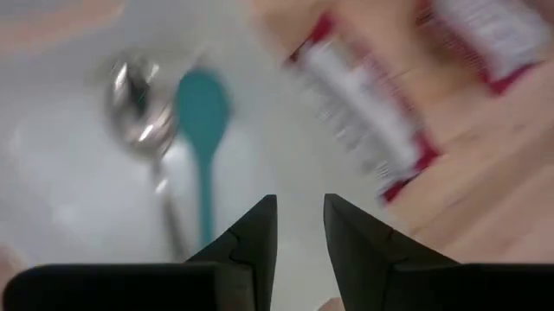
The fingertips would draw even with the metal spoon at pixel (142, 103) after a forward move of 9.1 centimeters.
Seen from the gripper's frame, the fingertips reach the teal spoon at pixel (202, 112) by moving 6.5 centimeters to the left, 1.8 centimeters up and 10.2 centimeters forward.
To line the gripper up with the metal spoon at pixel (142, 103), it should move 10.1 centimeters to the left and 2.6 centimeters up.
